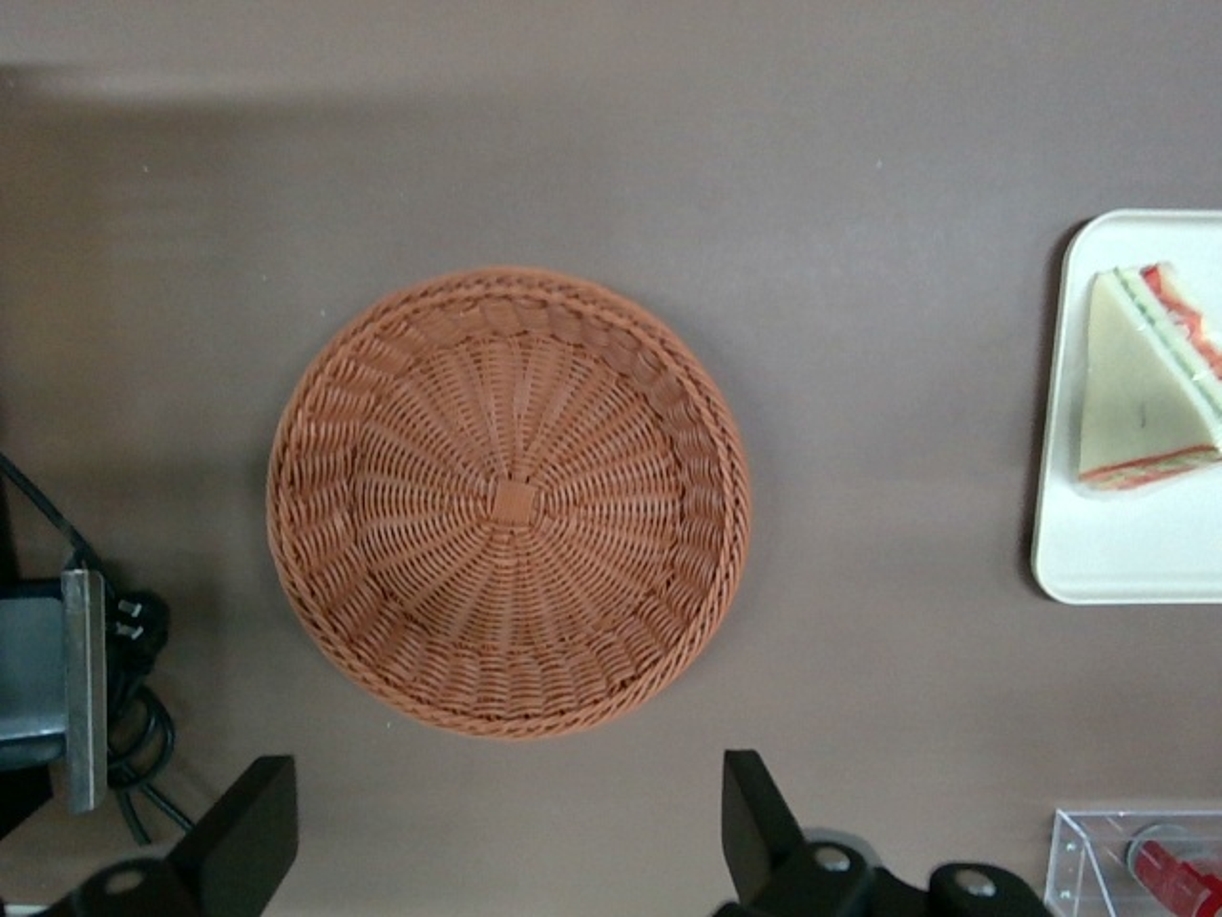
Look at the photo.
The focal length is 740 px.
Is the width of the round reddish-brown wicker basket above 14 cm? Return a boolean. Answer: true
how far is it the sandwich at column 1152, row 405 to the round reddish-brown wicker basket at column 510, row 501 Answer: around 40.2 cm
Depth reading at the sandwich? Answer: around 44.8 cm
